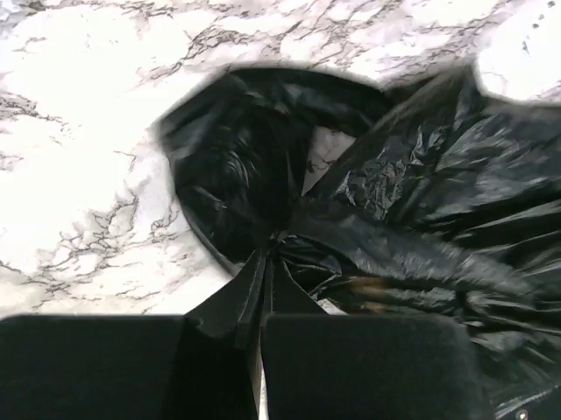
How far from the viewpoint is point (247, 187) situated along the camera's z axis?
0.761 feet

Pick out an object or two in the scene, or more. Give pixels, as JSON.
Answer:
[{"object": "film", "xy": [412, 210]}]

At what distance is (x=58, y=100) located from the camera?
0.209 metres

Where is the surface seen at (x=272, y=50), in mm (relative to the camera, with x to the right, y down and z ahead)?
(-7, -109, 227)

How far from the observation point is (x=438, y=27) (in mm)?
247

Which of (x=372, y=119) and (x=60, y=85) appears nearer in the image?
(x=60, y=85)

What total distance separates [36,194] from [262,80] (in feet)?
0.537

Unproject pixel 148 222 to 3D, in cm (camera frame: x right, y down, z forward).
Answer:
(-9.2, 0.6, 23.4)

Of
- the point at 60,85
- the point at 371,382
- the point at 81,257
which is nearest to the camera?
the point at 371,382

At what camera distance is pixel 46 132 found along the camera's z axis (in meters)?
0.211

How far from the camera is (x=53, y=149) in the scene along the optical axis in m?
0.213

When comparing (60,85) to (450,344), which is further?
(60,85)

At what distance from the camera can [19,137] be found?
8.22 inches

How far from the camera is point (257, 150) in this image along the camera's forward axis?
0.234m

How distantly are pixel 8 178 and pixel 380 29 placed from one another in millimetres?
265

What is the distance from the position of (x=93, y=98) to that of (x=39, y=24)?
0.048 meters

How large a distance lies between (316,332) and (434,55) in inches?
10.83

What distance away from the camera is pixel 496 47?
0.849 feet
